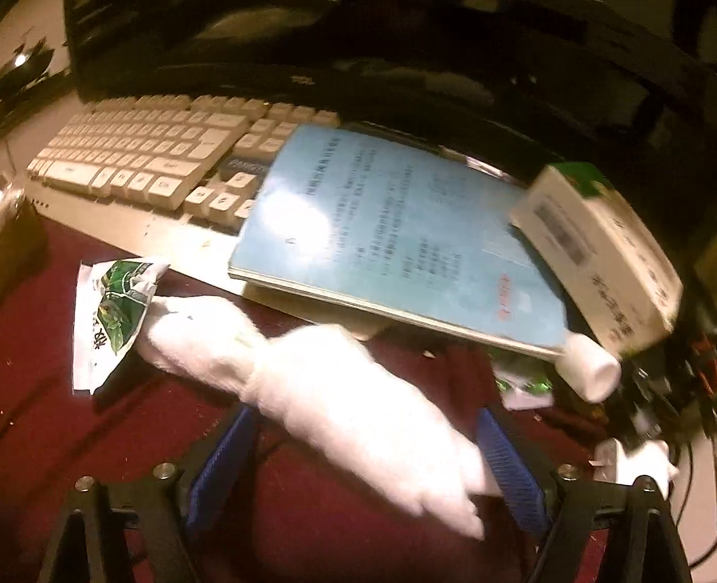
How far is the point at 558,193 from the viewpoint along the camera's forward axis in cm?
12.6

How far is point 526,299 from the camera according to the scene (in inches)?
5.72

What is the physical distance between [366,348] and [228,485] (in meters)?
0.090

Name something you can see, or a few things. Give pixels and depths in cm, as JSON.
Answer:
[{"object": "white carton", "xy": [598, 253], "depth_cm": 11.7}, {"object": "white keyboard", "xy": [150, 150], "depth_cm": 18.3}, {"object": "white sock", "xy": [328, 390], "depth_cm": 9.0}, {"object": "blue booklet", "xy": [394, 232], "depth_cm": 15.2}]

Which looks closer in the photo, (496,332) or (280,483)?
(280,483)

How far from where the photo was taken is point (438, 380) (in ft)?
0.460

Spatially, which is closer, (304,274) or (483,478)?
(483,478)

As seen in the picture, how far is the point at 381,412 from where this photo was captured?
9.0cm

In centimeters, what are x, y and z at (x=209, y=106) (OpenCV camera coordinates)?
(-12.4, -15.9, 21.0)

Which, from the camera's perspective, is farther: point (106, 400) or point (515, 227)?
point (515, 227)

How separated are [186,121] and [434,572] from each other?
32.2 centimetres

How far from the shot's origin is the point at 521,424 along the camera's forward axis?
12.7 cm

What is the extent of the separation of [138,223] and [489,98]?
0.248 metres

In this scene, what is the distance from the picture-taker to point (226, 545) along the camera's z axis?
81mm

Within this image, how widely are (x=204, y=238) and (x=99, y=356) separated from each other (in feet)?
0.296

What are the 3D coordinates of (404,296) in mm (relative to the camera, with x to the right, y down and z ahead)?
(21, 2, 140)

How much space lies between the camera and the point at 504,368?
14.7 cm

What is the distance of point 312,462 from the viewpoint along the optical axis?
4.31 inches
